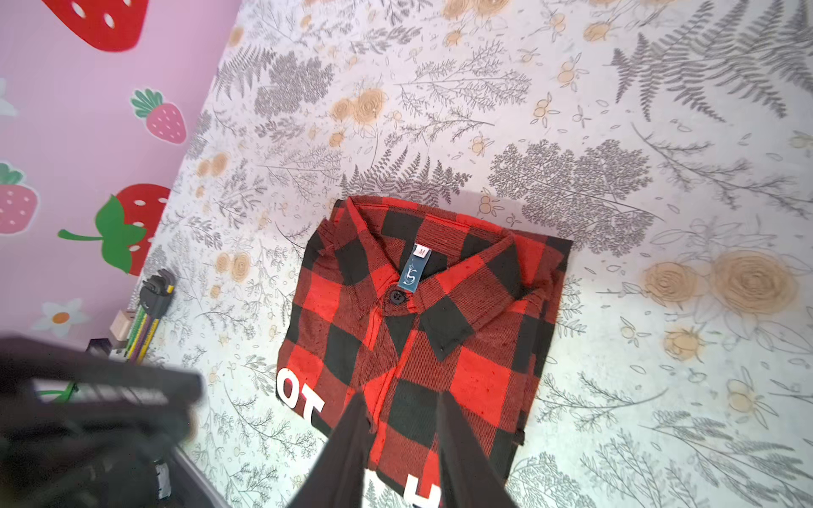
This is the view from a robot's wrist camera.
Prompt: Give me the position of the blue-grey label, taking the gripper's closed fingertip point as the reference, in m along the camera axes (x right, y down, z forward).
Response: (0.008, -0.029, 0.137)

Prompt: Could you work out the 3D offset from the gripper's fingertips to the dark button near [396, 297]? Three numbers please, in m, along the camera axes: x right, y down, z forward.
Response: (-0.004, -0.012, 0.141)

